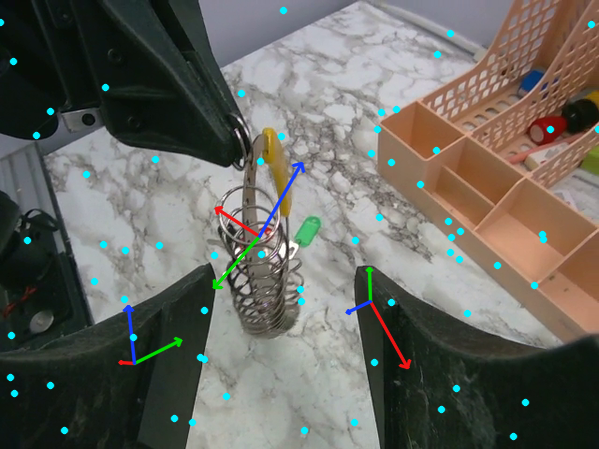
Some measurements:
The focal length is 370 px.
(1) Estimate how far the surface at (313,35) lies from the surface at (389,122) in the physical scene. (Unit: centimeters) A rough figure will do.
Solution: 39
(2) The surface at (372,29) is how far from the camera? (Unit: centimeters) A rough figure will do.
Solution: 72
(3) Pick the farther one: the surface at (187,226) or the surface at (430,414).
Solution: surface at (187,226)
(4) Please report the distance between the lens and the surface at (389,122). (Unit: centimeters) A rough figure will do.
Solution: 46
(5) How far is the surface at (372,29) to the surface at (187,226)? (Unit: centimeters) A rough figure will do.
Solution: 53
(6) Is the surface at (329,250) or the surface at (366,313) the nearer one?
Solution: surface at (366,313)
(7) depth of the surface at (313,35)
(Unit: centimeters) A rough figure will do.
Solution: 73
